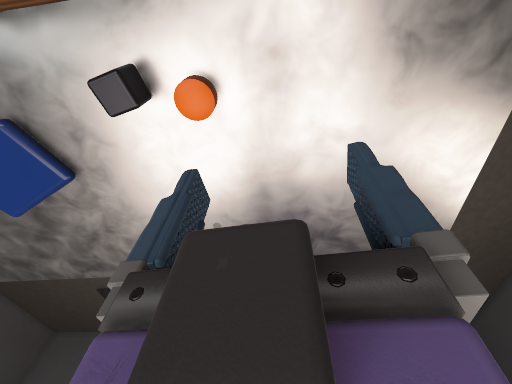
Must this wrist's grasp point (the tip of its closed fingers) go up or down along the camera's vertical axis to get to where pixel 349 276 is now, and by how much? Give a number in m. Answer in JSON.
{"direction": "down", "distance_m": 0.035}

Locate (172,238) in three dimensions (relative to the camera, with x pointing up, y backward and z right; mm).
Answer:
(-22, -110, -39)

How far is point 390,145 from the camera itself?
38.4cm

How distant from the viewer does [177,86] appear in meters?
0.31

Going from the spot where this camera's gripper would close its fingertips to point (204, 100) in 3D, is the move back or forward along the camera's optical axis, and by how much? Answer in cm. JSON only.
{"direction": "forward", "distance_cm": 16.1}

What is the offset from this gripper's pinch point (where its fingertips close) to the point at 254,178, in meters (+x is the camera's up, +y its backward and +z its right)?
(0.013, -0.274, -0.013)

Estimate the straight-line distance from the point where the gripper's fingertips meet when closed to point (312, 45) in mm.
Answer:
239

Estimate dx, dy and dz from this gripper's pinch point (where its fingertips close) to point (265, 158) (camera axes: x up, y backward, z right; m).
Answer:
(0.046, -0.249, 0.006)

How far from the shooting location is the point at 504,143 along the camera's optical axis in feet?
3.90

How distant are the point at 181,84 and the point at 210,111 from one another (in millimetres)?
49

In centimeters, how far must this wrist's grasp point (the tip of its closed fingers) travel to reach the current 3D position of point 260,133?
23.7

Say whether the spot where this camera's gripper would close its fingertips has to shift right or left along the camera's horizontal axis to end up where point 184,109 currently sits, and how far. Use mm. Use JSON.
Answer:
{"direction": "left", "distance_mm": 109}

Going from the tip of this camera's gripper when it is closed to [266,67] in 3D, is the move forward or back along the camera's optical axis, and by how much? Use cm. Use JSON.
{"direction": "forward", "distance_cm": 16.5}

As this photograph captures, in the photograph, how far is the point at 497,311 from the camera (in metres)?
1.95

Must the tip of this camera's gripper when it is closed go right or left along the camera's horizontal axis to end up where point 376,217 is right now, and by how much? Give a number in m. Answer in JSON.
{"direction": "right", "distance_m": 0.043}

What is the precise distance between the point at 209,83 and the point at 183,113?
55 mm

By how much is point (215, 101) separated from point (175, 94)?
53 millimetres

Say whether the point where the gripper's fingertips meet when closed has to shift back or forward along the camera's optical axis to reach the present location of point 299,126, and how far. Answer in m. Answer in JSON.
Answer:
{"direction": "forward", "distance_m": 0.213}

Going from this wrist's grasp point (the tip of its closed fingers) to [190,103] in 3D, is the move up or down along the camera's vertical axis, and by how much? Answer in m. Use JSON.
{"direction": "up", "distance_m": 0.108}

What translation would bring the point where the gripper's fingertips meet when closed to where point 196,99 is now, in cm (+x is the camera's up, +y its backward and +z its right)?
(11.2, -16.1, -9.0)
